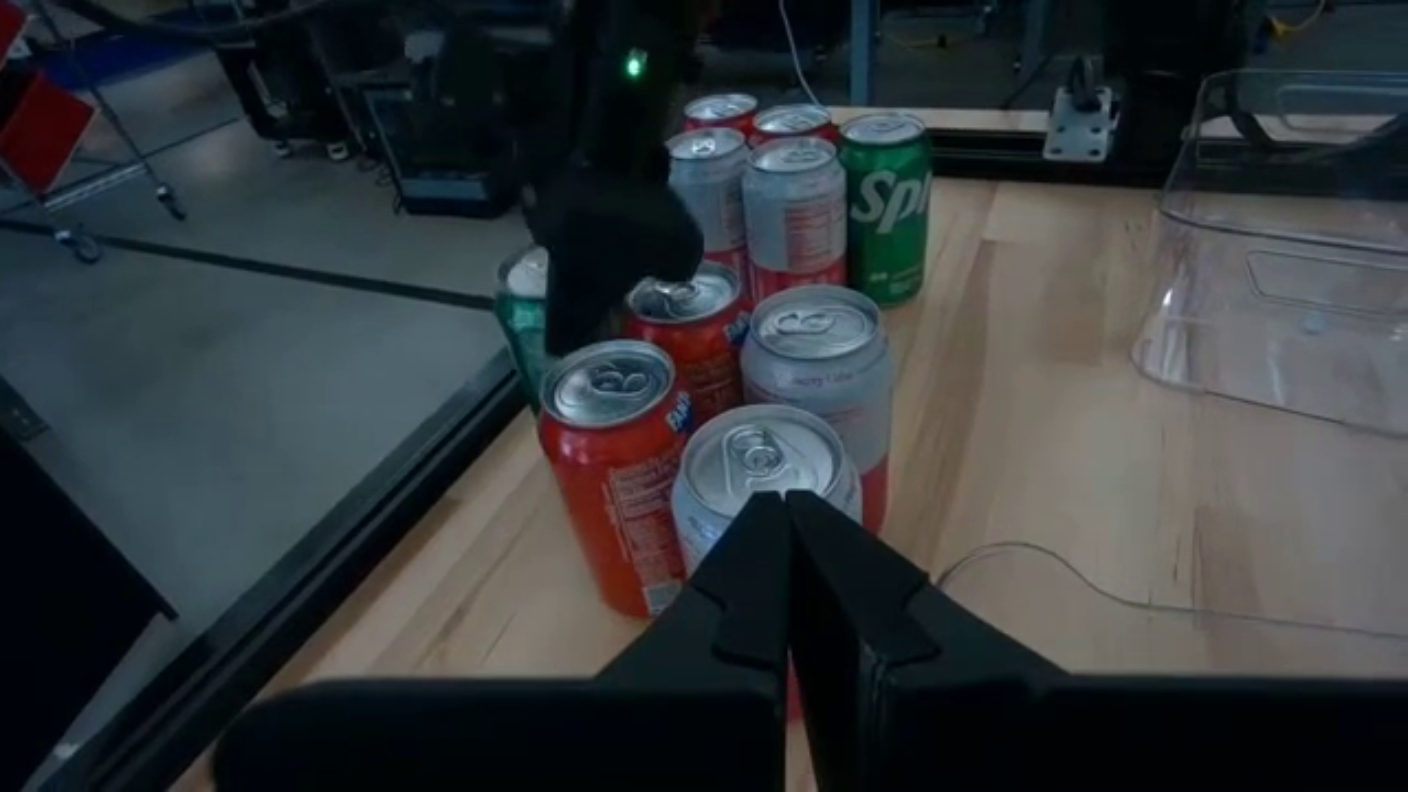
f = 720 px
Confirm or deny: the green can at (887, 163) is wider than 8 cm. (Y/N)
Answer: N
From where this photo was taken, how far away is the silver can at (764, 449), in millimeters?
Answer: Roughly 244 mm.
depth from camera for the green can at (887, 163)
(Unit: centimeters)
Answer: Estimated at 44.6 cm.
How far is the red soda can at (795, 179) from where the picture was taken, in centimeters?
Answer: Approximately 42.6 cm.
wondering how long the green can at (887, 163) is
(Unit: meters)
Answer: Best guess, 0.127 m.
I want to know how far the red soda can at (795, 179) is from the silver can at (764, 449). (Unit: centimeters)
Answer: approx 23.8 cm
